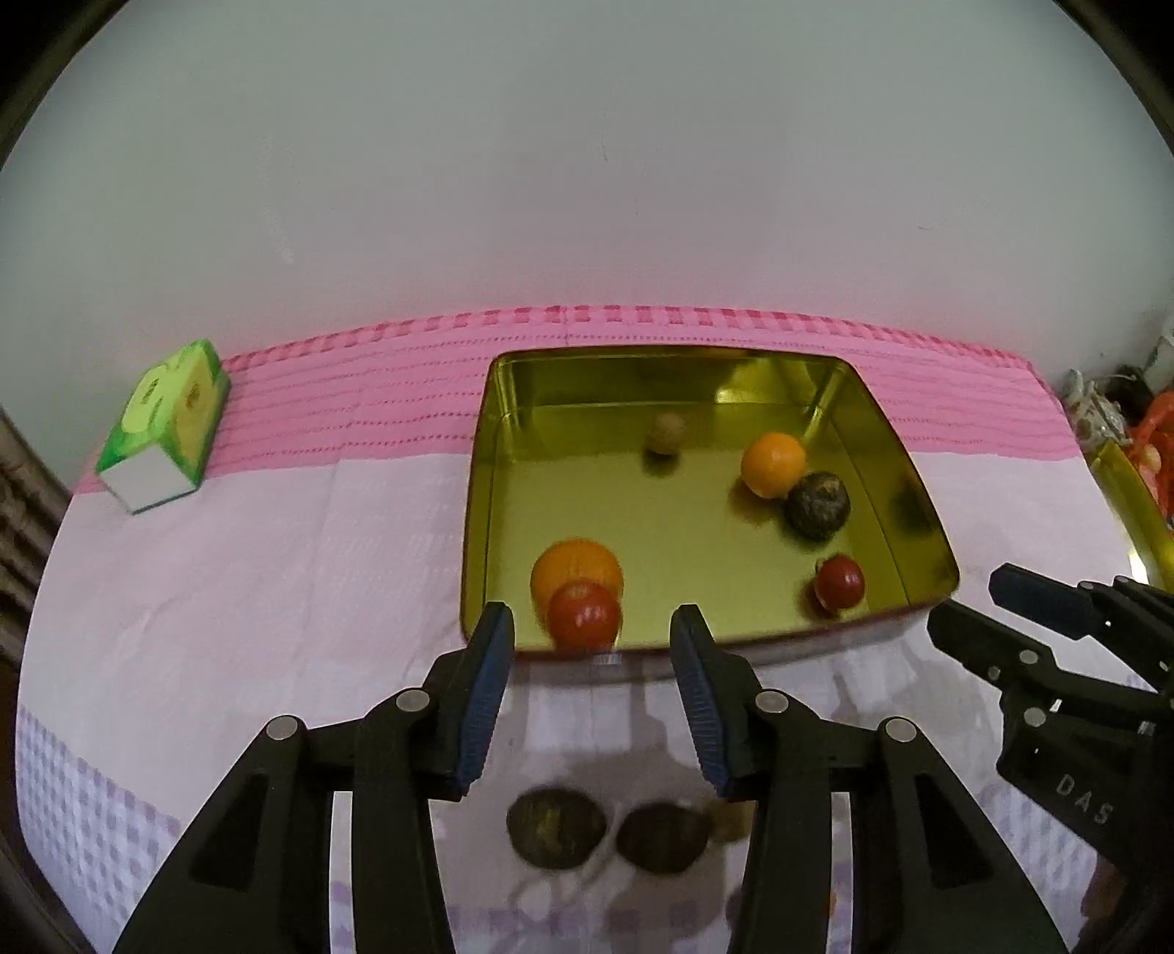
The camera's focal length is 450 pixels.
Nudging the gold tin tray at pixel (903, 478) so it sits nearer the image's vertical centre line means moving it which way, right or left? Answer: left
Which side of centre, left or right, is the only one the dark wrinkled fruit at pixel (819, 505) is present in? Answer: right
